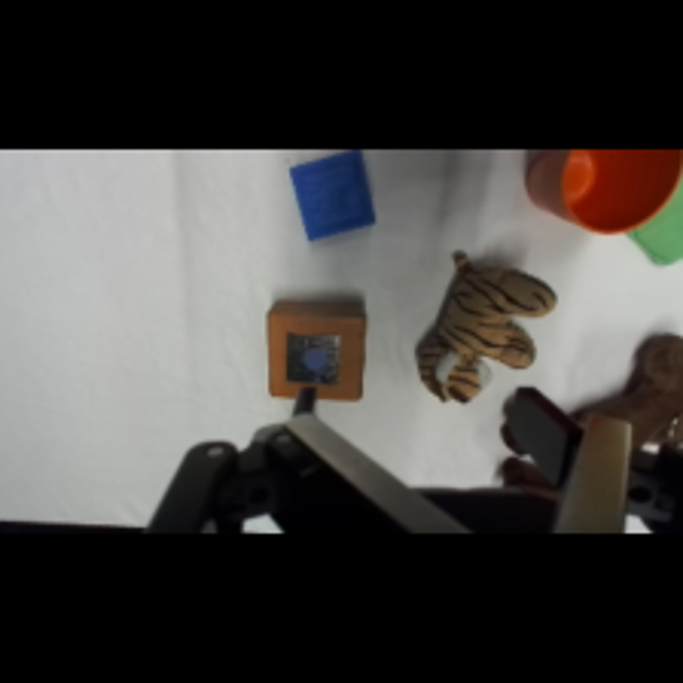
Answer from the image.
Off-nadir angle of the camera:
20 degrees
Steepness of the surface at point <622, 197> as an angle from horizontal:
78 degrees
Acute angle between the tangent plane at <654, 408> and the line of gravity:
56 degrees
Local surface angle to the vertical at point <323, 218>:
88 degrees
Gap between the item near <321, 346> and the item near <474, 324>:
51 millimeters
